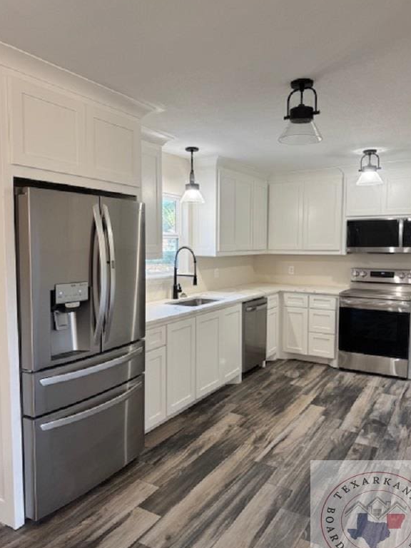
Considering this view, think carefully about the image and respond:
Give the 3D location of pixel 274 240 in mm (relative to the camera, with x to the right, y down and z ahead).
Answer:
(915, -440, 5307)

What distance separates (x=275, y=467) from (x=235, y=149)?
9.00ft

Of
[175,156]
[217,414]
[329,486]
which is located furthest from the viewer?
[175,156]

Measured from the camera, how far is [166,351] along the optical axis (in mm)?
3116

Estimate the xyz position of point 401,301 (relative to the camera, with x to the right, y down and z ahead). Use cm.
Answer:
(210, 29, 426)

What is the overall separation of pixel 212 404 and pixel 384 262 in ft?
9.11

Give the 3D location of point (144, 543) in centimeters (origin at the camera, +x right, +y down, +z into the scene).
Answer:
(-30, 133, 199)

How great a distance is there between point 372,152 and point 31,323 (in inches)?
136

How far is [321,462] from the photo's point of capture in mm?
2691

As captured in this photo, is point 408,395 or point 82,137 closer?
point 82,137

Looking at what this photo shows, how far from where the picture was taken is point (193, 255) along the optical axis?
4206mm

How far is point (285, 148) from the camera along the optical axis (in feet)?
12.4

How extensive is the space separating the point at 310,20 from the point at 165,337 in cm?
224

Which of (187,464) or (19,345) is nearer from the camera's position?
(19,345)

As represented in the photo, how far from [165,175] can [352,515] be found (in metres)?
3.21

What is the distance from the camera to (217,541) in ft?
6.56

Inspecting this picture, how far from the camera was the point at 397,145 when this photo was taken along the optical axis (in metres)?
3.67

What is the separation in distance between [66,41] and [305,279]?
14.1ft

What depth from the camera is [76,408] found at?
7.28 feet

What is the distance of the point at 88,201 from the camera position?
7.26 feet

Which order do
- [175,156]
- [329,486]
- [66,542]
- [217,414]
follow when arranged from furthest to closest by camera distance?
[175,156]
[217,414]
[329,486]
[66,542]

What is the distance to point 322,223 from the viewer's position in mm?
4937

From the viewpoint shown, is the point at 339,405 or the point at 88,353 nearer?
the point at 88,353
